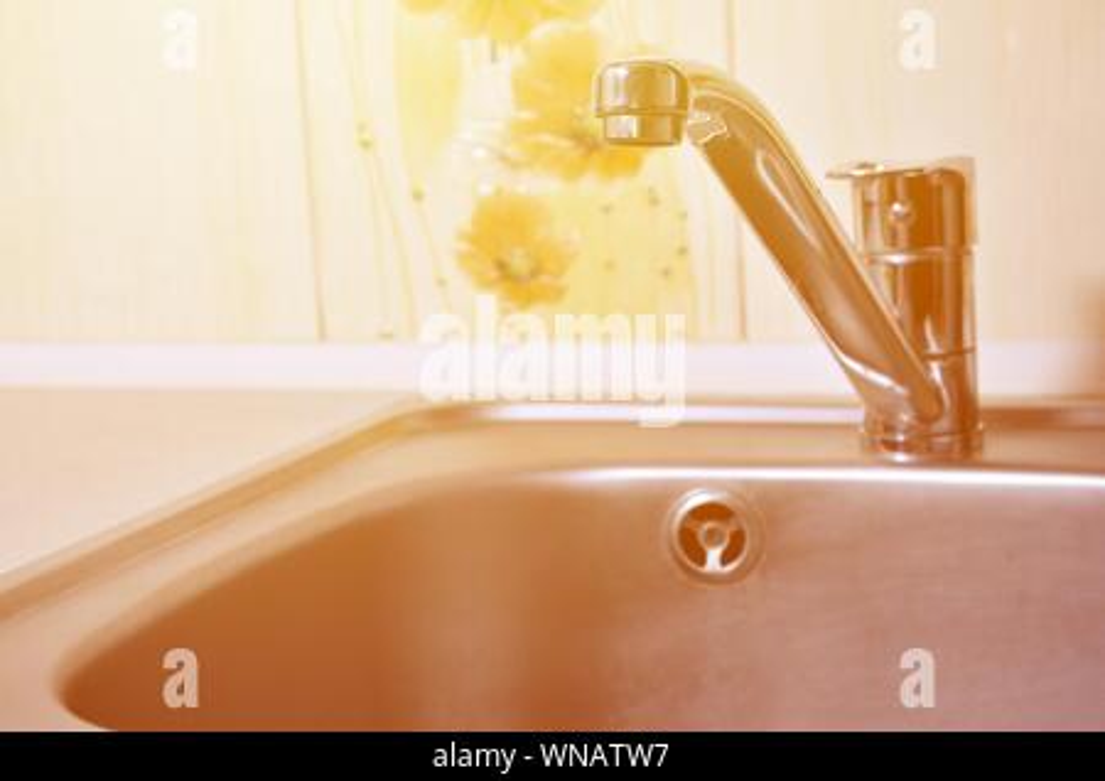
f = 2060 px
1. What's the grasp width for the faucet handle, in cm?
3.8 cm
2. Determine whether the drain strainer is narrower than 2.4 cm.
no
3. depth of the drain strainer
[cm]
93.2 cm
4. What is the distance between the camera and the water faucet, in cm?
87.2 cm
